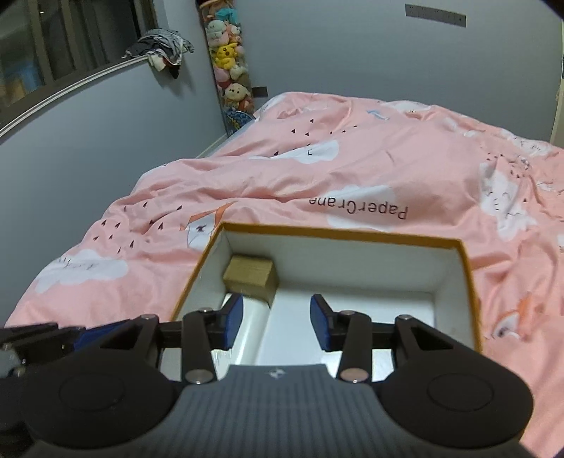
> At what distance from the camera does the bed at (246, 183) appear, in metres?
0.485 m.
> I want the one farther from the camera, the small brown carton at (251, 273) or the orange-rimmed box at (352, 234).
The small brown carton.
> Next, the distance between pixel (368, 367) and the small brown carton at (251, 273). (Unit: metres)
0.283 m.
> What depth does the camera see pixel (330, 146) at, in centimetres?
56.4 cm.
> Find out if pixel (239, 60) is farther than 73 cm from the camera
Yes.
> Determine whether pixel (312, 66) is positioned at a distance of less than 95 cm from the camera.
No.
